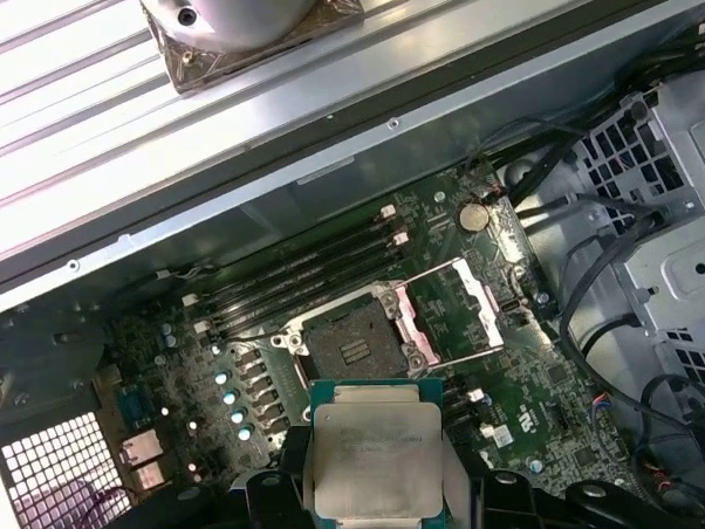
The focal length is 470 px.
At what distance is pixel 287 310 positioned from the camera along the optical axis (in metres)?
0.325

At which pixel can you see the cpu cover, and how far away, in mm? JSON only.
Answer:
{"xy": [488, 315], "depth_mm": 277}

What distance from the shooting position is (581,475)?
314 mm

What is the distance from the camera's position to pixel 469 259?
32.7 centimetres

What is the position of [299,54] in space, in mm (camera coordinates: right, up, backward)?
(-42, 166, -365)

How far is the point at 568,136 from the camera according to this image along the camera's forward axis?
1.095ft

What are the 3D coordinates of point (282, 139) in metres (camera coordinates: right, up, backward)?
(-0.027, 0.049, -0.183)

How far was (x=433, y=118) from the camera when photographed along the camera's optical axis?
18.4 centimetres

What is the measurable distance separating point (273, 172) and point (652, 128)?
0.216 meters

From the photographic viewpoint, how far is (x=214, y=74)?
35.8 cm

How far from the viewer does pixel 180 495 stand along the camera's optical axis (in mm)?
104

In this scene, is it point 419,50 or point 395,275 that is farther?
point 419,50

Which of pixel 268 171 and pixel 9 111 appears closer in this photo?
pixel 268 171

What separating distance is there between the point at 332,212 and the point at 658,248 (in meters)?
0.194

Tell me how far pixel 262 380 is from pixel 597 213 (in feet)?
0.879

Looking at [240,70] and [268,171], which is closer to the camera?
[268,171]

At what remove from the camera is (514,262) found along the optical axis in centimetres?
32.7

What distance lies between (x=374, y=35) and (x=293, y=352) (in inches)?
9.91
